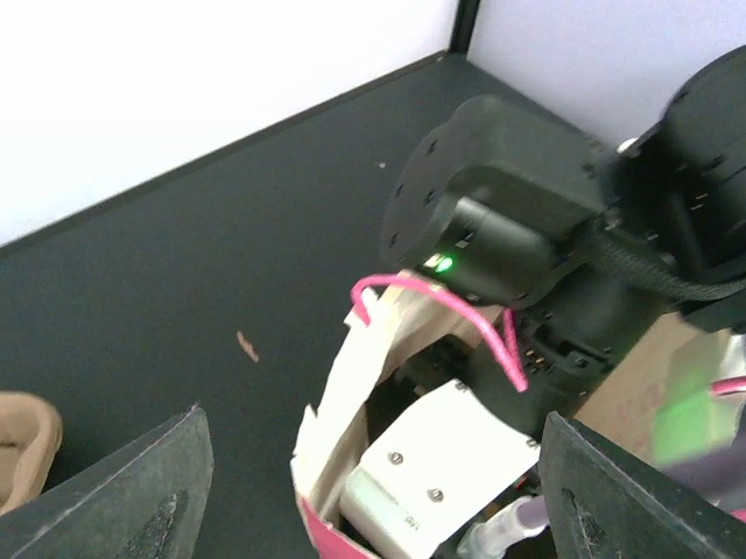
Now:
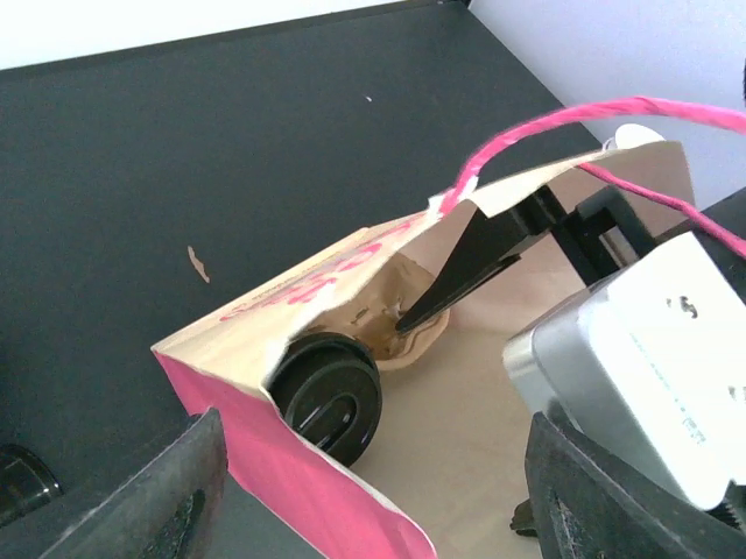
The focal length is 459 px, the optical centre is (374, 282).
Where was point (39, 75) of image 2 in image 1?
[106, 209]
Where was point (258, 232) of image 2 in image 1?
[295, 308]
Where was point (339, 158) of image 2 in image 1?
[361, 226]
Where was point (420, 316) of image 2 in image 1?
moved
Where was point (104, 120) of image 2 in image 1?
[158, 235]
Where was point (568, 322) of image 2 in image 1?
moved
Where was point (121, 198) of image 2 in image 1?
[178, 299]
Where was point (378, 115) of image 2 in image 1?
[392, 179]
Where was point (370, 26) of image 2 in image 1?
[375, 98]
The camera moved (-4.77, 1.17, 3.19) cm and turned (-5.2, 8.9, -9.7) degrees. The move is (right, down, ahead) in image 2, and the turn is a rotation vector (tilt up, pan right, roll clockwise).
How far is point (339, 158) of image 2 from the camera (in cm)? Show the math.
In image 1: (361, 226)
Lens distortion: small
With the camera's turn undone = (361, 226) rotated by (5.2, -8.9, 9.7) degrees = (302, 174)
Shift in x = 302 - 339 = -37 px
Pixels from centre = 302 - 374 = -72 px
Depth = (focal length * move right - pixels from centre * move ahead) / shift = (459 * (-4.77) - (-72) * 3.19) / (-37) = (-2189.43 - (-229.68)) / (-37) = -1959.75 / (-37) = 53.0 cm
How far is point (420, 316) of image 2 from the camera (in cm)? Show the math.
In image 1: it moved, so can't triangulate
Estimated depth: about 19.2 cm
